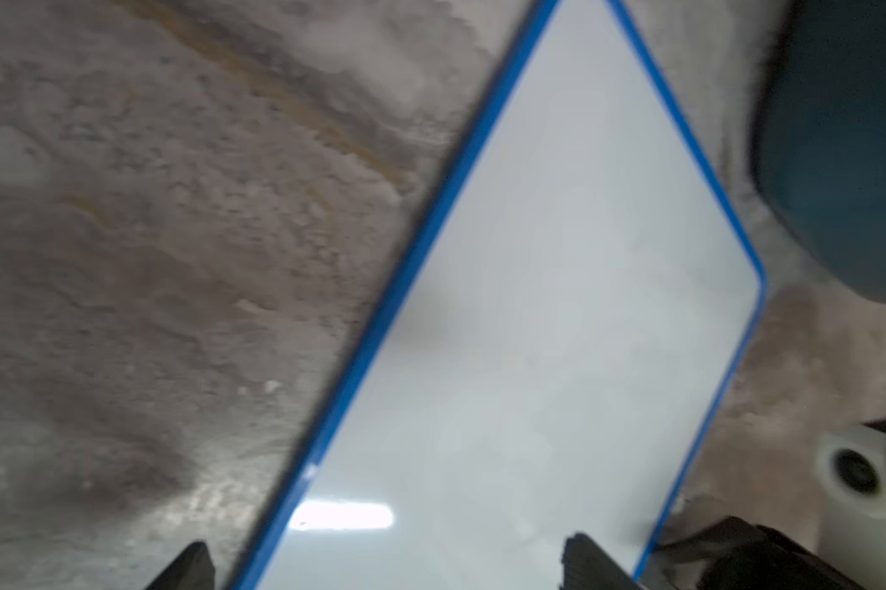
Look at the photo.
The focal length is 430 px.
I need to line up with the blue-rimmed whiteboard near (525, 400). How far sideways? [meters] About 0.052 m right, I think.
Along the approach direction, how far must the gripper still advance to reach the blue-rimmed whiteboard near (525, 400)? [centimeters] 7.1 cm.
